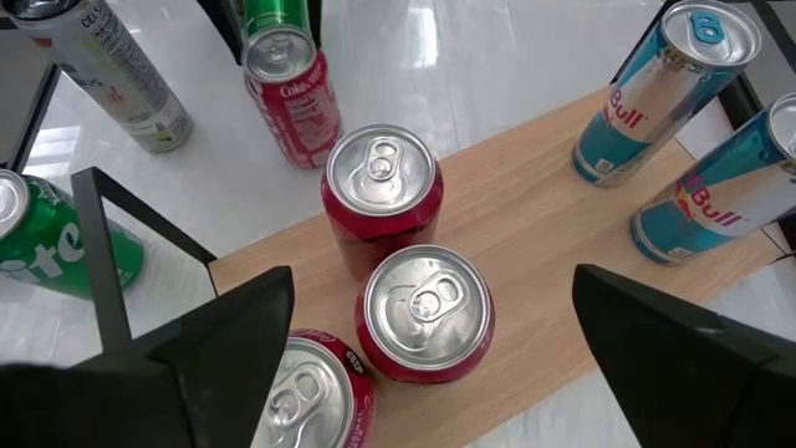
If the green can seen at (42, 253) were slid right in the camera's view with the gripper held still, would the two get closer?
yes
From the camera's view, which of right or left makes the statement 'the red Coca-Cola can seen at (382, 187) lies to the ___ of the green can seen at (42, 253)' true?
right
